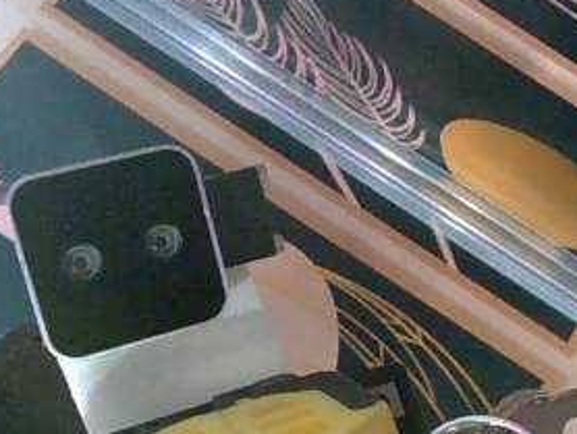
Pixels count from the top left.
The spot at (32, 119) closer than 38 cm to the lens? Nope.
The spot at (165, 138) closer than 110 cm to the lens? Yep.
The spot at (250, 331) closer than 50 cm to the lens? Yep.
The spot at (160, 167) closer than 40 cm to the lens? Yep.
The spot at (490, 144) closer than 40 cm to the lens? Nope.
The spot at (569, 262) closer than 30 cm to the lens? Nope.
